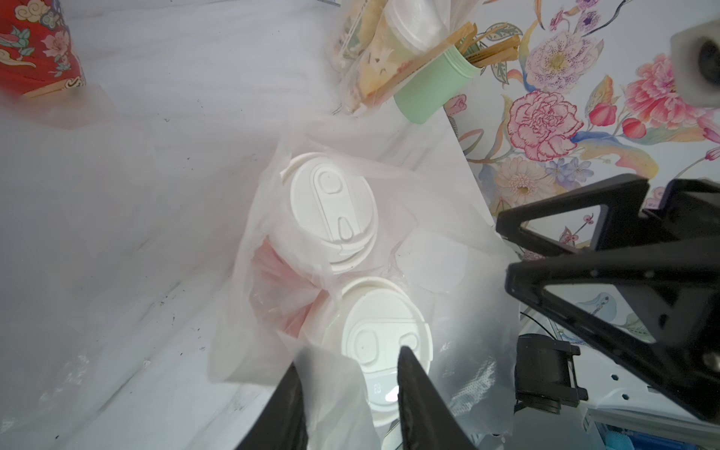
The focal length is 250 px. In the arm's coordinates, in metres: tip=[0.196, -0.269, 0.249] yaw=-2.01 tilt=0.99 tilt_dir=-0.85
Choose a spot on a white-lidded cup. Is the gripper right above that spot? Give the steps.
White-lidded cup: at (333, 207)
Spot straight below the gripper: (247, 346)
Offset right in the picture ~ 0.013 m
Offset up in the picture ~ 0.087 m
Picture right, in the arm's axes = (cos(yaw), sin(yaw)) = (cos(-2.01), sin(-2.01)) = (-0.425, -0.905)
Picture up, in the arm's axes = (-sin(yaw), cos(yaw)) = (0.905, -0.425)
Move = offset right * picture right + offset up * picture up = 0.013 * (-0.425, -0.905) + 0.087 * (0.905, -0.425) = (0.073, -0.049) m
New position = tip + move = (0.196, -0.269) + (0.073, -0.049) = (0.269, -0.318) m
Length of the move = sqrt(0.073**2 + (-0.049)**2) = 0.088 m
Lined up (within 0.02 m)? 0.088 >= 0.02, so no
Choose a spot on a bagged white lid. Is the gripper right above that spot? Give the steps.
Bagged white lid: at (413, 19)
Spot straight below the gripper: (247, 346)
Offset right in the picture ~ 0.113 m
Offset up in the picture ~ 0.358 m
Picture right, in the arm's axes = (cos(yaw), sin(yaw)) = (cos(-2.01), sin(-2.01)) = (-0.425, -0.905)
Picture up, in the arm's axes = (-sin(yaw), cos(yaw)) = (0.905, -0.425)
Move = offset right * picture right + offset up * picture up = 0.113 * (-0.425, -0.905) + 0.358 * (0.905, -0.425) = (0.276, -0.254) m
New position = tip + move = (0.196, -0.269) + (0.276, -0.254) = (0.472, -0.523) m
Length of the move = sqrt(0.276**2 + (-0.254)**2) = 0.375 m
Lined up (within 0.02 m)? 0.375 >= 0.02, so no
